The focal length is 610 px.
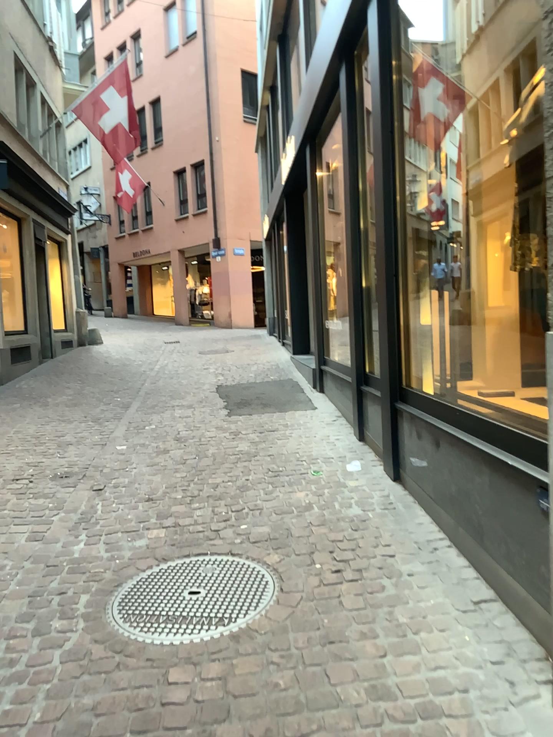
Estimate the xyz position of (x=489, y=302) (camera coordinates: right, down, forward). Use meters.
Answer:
(1.34, -0.36, 3.81)

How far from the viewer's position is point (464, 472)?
2.72m

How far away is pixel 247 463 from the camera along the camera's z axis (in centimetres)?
440

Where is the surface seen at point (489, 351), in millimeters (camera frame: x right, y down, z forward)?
(1343, -58, 3830)

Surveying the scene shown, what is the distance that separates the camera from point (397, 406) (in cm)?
371

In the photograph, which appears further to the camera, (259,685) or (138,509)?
(138,509)

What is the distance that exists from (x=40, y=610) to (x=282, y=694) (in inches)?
46.4

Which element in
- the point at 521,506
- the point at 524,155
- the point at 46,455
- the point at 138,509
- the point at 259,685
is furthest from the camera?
the point at 46,455

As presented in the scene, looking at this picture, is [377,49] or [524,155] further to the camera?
[377,49]

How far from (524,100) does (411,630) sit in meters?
2.17

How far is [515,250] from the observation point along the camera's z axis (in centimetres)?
294

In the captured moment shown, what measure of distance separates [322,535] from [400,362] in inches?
48.3

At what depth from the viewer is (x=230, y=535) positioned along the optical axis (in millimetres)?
3168

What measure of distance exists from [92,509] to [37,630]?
1.28 meters

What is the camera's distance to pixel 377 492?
367 cm

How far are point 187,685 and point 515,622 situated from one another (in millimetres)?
1178

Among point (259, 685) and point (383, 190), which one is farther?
point (383, 190)

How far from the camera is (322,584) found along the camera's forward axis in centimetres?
258

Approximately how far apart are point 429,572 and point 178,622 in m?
1.07

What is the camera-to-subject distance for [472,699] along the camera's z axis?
6.04ft

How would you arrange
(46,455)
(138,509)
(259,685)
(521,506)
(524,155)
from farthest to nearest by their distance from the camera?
(46,455)
(138,509)
(524,155)
(521,506)
(259,685)

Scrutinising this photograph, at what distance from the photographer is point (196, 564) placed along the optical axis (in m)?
2.87

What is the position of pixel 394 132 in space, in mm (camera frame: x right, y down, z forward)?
(720, -1377, 3691)
